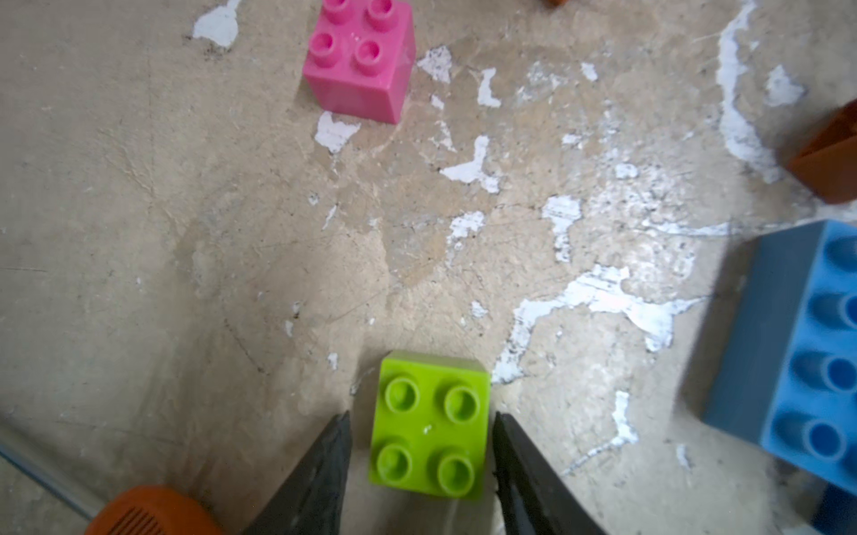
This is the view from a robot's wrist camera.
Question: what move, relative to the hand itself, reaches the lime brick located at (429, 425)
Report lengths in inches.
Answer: Right 0.0 inches, then up 0.5 inches, then back 0.3 inches.

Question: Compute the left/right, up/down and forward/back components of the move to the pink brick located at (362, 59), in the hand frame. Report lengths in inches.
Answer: Left 0.8 inches, then up 3.9 inches, then forward 2.0 inches.

